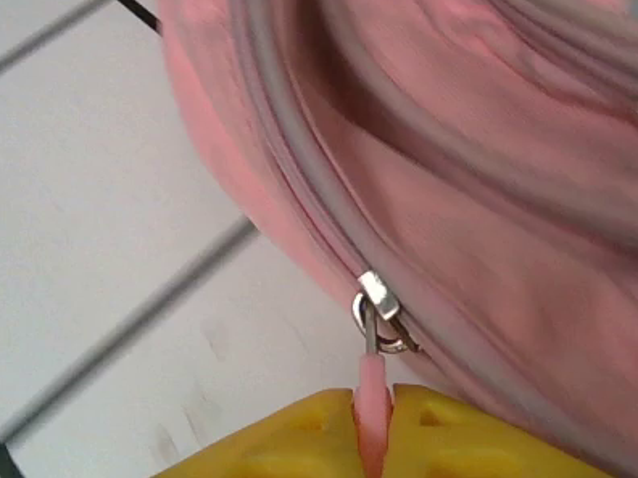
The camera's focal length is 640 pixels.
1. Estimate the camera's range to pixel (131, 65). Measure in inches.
7.5 in
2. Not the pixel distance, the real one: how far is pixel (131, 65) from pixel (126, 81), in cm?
0.6 cm
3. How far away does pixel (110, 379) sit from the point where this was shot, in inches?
5.8 in
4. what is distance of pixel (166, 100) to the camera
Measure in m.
0.182 m
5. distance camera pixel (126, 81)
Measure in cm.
18.7 cm
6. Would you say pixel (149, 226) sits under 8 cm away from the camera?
no
